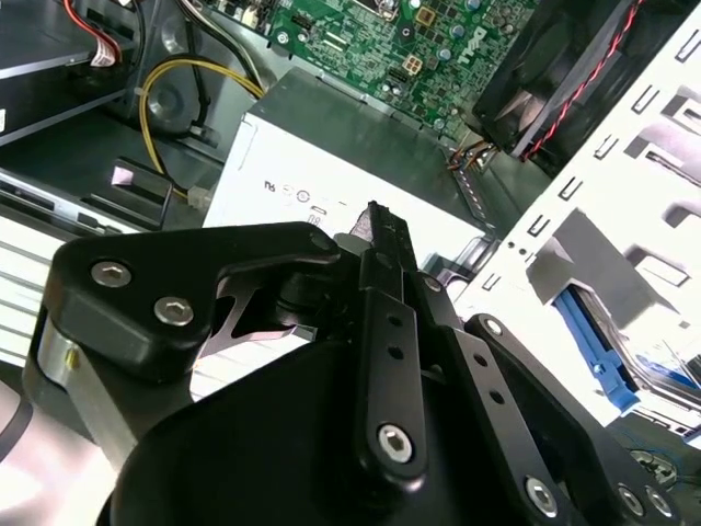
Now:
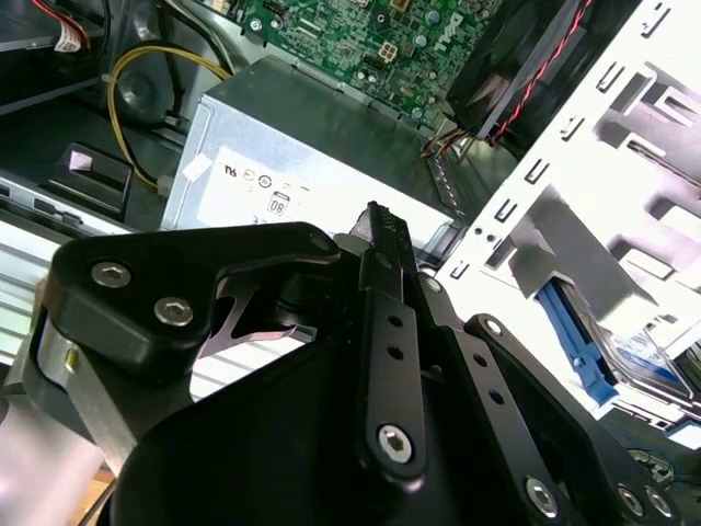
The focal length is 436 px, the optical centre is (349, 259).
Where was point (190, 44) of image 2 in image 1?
[216, 56]
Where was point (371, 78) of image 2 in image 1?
[396, 90]
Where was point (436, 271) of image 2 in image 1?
[468, 283]
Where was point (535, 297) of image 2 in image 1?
[552, 303]
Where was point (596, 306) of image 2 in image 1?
[616, 314]
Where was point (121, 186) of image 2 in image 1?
[161, 200]
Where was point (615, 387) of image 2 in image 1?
[636, 394]
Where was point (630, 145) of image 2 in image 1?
[650, 156]
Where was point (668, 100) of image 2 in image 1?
[688, 112]
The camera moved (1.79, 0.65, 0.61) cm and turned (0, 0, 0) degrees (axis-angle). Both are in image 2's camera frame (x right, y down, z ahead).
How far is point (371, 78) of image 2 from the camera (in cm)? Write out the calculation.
In image 1: (396, 90)
Lens distortion: small
With the camera's turn undone = (396, 90) rotated by (0, 0, 0) degrees = (396, 90)
Disparity in x = 396 - 371 = 25 px
Pixels from centre = 396 - 349 = 47 px
Depth = (focal length · move right - pixels from centre · move ahead) / disparity = (436 · 1.79 - 47 · 0.61) / 25 = (780.44 - 28.67) / 25 = 751.77 / 25 = 30.1 cm
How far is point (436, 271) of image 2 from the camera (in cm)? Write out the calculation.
In image 1: (468, 283)
Lens distortion: small
With the camera's turn undone = (468, 283) rotated by (0, 0, 0) degrees = (468, 283)
Disparity in x = 468 - 436 = 32 px
Pixels from centre = 468 - 349 = 119 px
Depth = (focal length · move right - pixels from centre · move ahead) / disparity = (436 · 1.79 - 119 · 0.61) / 32 = (780.44 - 72.59) / 32 = 707.85 / 32 = 22.1 cm
